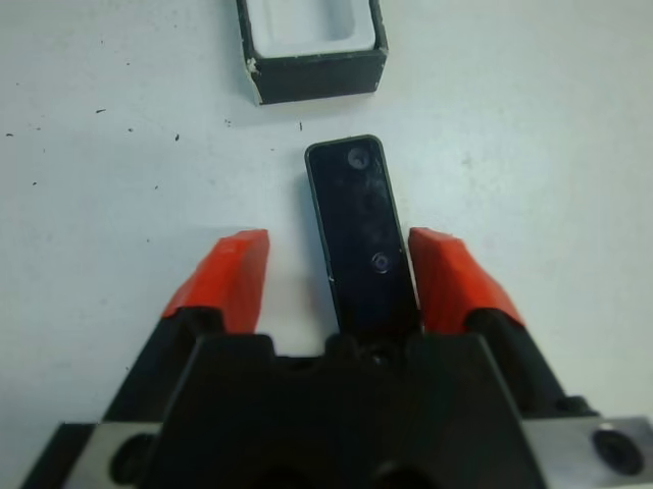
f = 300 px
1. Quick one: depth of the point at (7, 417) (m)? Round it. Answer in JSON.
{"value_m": 0.10}
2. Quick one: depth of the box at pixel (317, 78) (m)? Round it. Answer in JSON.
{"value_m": 0.11}
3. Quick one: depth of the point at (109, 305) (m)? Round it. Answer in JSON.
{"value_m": 0.11}
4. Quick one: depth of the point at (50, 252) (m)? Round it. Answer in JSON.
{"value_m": 0.11}
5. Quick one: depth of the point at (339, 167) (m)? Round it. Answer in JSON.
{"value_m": 0.11}
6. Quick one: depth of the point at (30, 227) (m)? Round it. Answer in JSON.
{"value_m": 0.11}
